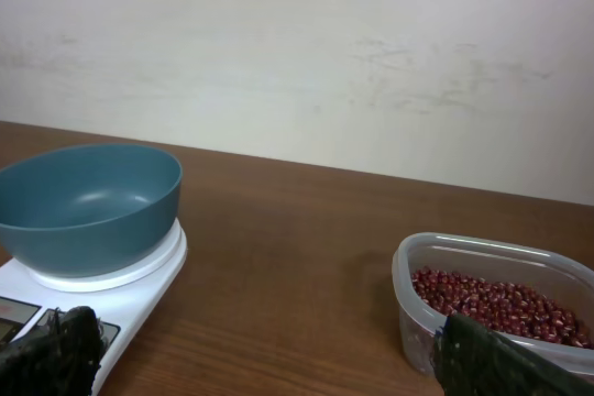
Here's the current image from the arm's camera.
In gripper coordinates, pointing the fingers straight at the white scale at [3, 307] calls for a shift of 22.1 centimeters left and 13.1 centimeters down.
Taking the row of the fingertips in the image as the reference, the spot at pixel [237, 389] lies below it.
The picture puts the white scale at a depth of 28.9 centimeters.
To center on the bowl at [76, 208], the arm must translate left.
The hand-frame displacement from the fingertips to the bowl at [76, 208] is 21.4 centimeters left, 9.9 centimeters down and 27.0 centimeters forward.
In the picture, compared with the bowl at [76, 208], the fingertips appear lower.
